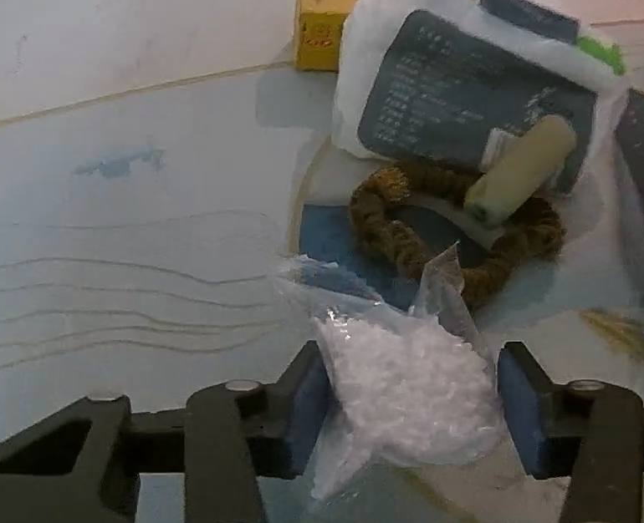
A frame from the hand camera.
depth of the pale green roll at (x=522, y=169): 20.9 centimeters
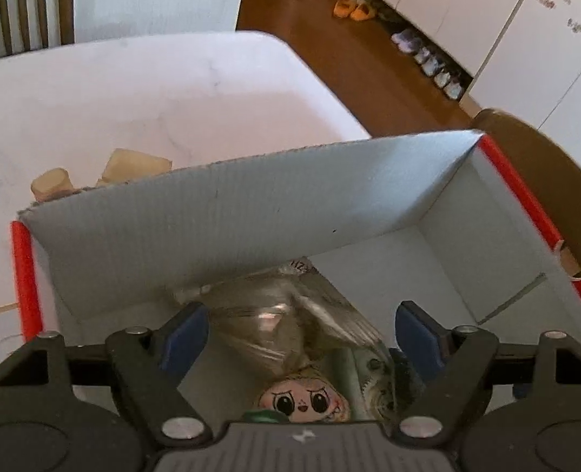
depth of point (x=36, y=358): 8.1 centimeters
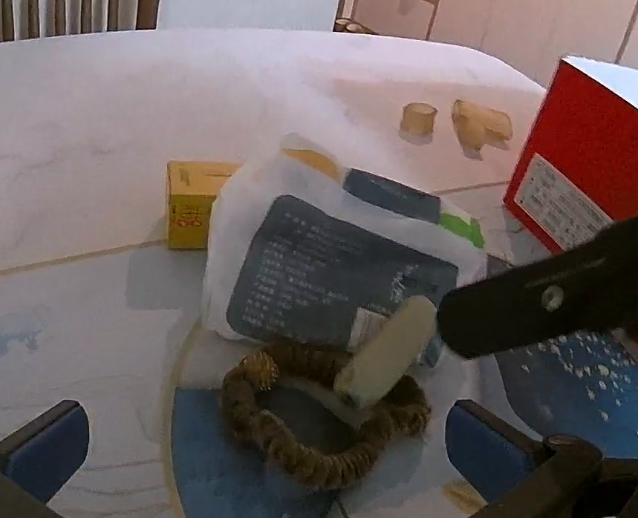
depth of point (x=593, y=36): 188.2 centimeters
